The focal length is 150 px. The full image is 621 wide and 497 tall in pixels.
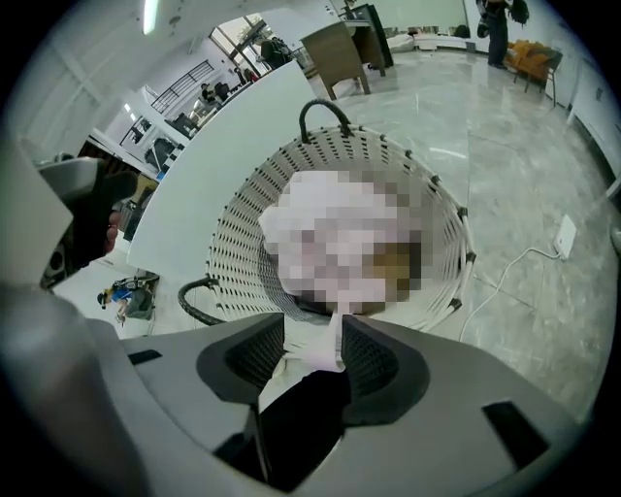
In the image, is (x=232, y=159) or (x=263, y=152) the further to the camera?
(x=263, y=152)

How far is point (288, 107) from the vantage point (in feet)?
2.235

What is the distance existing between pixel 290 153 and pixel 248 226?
22.1cm

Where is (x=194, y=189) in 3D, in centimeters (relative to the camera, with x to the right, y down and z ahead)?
(-50.2, -22.9, 52.0)

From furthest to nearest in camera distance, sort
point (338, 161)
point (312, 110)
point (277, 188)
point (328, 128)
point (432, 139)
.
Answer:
point (312, 110) → point (432, 139) → point (277, 188) → point (338, 161) → point (328, 128)

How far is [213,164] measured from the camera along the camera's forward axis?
1.781 ft

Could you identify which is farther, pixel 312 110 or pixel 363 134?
pixel 312 110

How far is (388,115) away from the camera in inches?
30.56

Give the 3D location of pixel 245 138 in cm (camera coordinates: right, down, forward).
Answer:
(-31.9, -51.1, 59.9)

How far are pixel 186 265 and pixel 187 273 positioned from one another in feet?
0.139

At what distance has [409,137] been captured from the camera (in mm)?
625

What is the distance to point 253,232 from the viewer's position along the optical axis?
40.2 cm

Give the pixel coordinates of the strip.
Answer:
[331,344]

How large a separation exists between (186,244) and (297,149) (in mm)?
634

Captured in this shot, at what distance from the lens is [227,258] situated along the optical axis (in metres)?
0.322

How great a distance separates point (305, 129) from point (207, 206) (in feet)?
1.874

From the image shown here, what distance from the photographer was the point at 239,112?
1.695 feet

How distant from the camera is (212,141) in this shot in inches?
19.48
